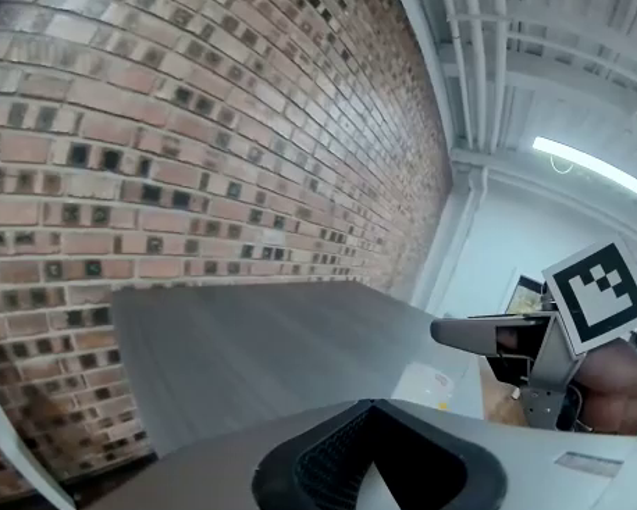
By how much does the camera's distance to the surface at column 458, row 107 exceed its distance to the surface at column 295, row 248? Answer in cm. Reply in plain English. -> Depth difference is 81 cm.
By how much does the camera's distance to the surface at column 404, row 121 exceed its distance to the surface at column 262, row 149? Answer in cm. Reply in plain English. -> Depth difference is 54 cm.
By how much does the camera's distance to the surface at column 420, row 253 exceed its distance to the surface at column 379, row 220? Answer in cm. Reply in plain English. -> Depth difference is 114 cm.
Give me the depth of the surface at column 455, row 135. Answer in cm. Reply in plain English. -> It's roughly 211 cm from the lens.
Determine the distance from the surface at column 404, row 121 to the surface at column 379, row 220. Answer in cm. Reply in plain English. -> About 67 cm, straight-line.
What distance is there between the surface at column 262, row 149 and the surface at column 455, row 135? Answer in cm. Reply in plain English. -> Looks like 261 cm.
